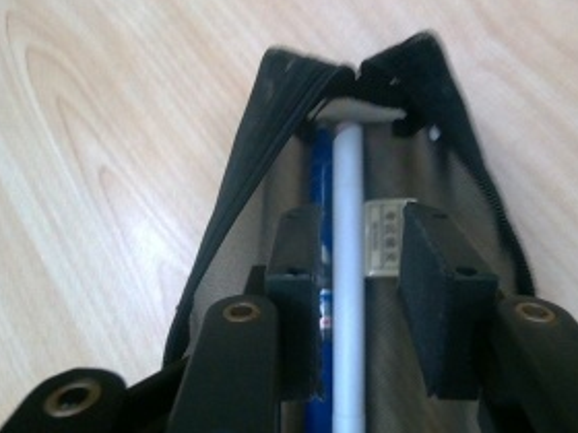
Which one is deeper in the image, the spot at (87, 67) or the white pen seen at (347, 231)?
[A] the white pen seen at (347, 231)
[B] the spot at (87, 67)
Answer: B
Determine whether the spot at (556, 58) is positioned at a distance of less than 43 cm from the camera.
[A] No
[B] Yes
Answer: B
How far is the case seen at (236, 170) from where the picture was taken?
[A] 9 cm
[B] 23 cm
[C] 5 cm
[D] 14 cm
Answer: D
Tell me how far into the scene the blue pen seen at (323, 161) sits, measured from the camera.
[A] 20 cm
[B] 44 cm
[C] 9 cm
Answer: A
